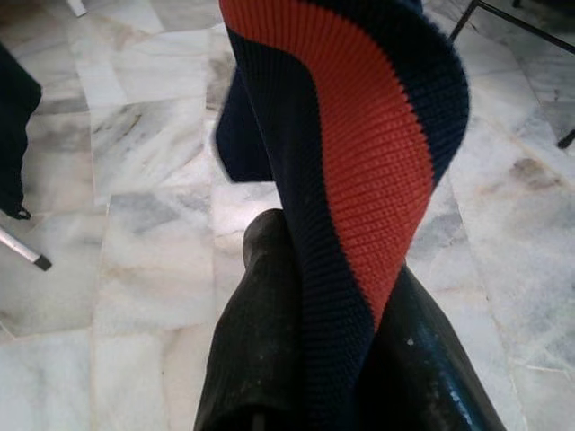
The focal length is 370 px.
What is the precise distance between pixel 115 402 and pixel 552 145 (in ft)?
3.812

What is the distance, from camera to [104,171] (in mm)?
919

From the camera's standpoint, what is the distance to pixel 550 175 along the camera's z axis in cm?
88.6

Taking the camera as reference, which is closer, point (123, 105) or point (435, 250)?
point (435, 250)

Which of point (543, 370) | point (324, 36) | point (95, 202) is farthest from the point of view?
point (95, 202)

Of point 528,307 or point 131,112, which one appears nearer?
point 528,307

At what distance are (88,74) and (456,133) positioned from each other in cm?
127.1

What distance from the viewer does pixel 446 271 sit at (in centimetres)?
79.3

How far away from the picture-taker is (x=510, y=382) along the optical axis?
68.7cm

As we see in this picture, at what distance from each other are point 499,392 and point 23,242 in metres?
1.014

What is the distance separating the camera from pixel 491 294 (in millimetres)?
768

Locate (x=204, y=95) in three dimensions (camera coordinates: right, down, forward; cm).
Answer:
(-24.0, -34.2, 102.5)

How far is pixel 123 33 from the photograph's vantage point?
116.8 cm

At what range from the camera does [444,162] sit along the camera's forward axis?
0.197 ft

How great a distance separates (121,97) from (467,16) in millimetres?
958

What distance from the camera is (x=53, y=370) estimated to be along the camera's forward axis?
0.709 meters

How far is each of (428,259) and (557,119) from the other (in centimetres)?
55.1

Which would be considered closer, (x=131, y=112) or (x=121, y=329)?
(x=121, y=329)

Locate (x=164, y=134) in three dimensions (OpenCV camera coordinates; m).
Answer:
(-0.332, -0.219, 0.967)

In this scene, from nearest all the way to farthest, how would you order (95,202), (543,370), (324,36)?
(324,36)
(543,370)
(95,202)

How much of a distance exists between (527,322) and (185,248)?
2.435 feet

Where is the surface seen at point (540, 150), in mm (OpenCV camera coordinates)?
(638, -168, 914)

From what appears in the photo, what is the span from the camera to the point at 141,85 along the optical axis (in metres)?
1.053
